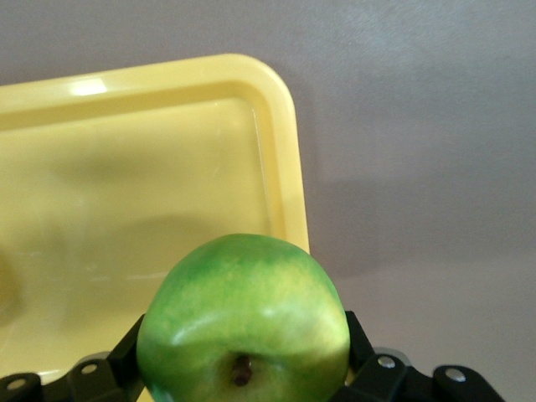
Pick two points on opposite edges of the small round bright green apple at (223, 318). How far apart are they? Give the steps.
Actual span ≈ 7.5 cm
Endpoints: (143, 318), (346, 318)
Span in the image = 346 - 143 = 203 px
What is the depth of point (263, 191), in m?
0.227
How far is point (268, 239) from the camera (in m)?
0.132
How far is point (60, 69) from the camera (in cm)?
20.6
